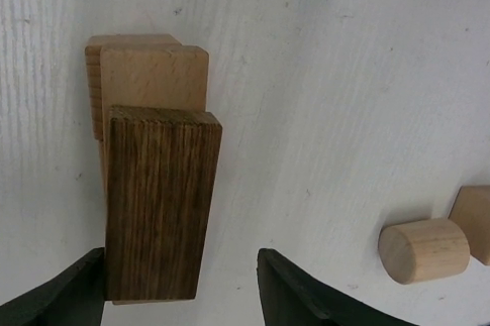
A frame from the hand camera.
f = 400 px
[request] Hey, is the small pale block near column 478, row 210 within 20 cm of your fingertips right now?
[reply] Yes
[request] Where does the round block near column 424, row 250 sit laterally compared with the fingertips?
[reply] Right by 11.2 cm
